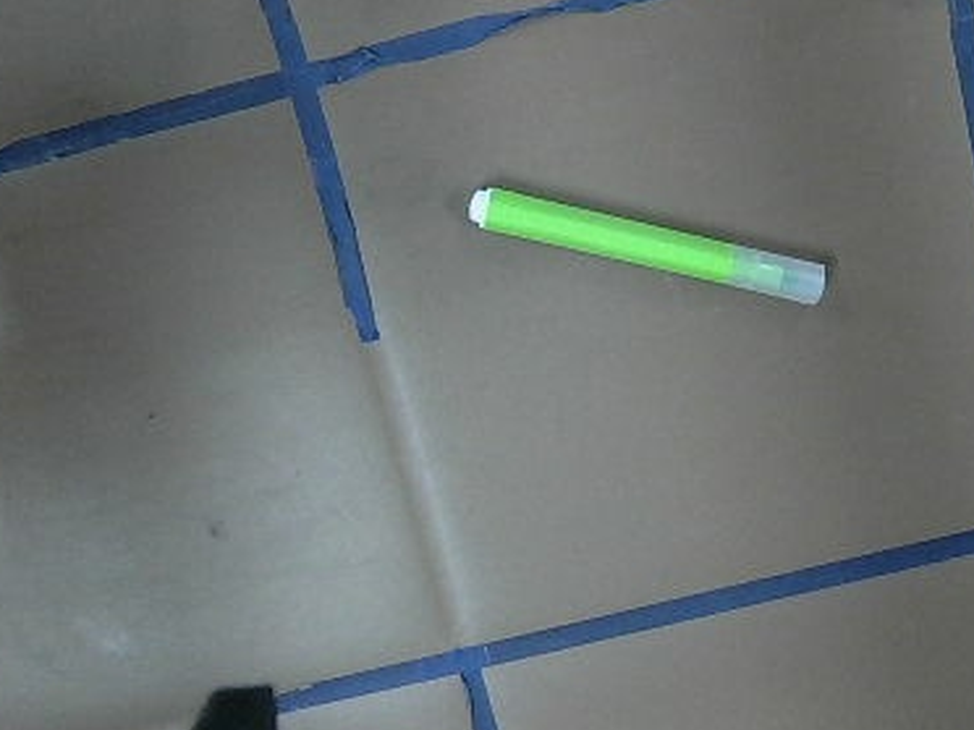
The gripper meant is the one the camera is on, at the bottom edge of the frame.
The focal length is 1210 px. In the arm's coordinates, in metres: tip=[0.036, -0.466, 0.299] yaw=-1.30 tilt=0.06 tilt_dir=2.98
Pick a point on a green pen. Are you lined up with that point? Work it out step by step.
Green pen: pixel (514, 215)
Where the gripper would land: (604, 308)
Gap right in the image ~ -0.033 m
Gap up in the image ~ 0.037 m
Image right, in the arm's axes = (cos(yaw), sin(yaw)) = (cos(-1.30), sin(-1.30)) = (0.267, -0.964)
Image up, in the arm's axes = (-sin(yaw), cos(yaw)) = (0.964, 0.267)
Move = gap right * image right + gap up * image up = -0.033 * (0.267, -0.964) + 0.037 * (0.964, 0.267) = (0.027, 0.042) m
Goal = tip + move = (0.036, -0.466) + (0.027, 0.042) = (0.063, -0.424) m
Length of the move = sqrt(0.027**2 + 0.042**2) = 0.050 m
Lined up (within 0.02 m)? 0.050 >= 0.02, so no
